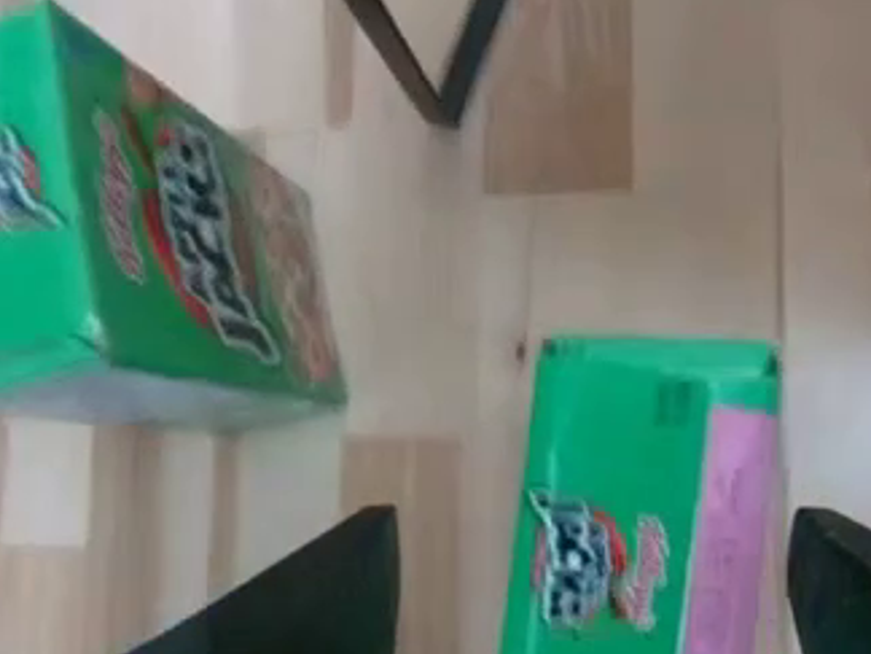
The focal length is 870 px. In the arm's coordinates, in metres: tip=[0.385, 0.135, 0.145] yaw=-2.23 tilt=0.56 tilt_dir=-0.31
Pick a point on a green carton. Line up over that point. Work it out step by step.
Green carton: pixel (633, 596)
Where the gripper would land: (613, 544)
Offset right in the picture ≈ 0.003 m
Offset up in the picture ≈ -0.008 m
Picture right, in the arm's axes = (cos(yaw), sin(yaw)) = (cos(-2.23), sin(-2.23)) = (-0.612, -0.790)
Picture up, in the arm's axes = (-sin(yaw), cos(yaw)) = (0.790, -0.612)
Move = offset right · picture right + offset up · picture up = 0.003 · (-0.612, -0.790) + (-0.008) · (0.790, -0.612) = (-0.008, 0.003) m
New position = tip + move = (0.385, 0.135) + (-0.008, 0.003) = (0.377, 0.138) m
Distance to move = √((-0.008)² + 0.003²) = 0.009 m
Already lined up (within 0.02 m)? 0.009 < 0.02, so yes
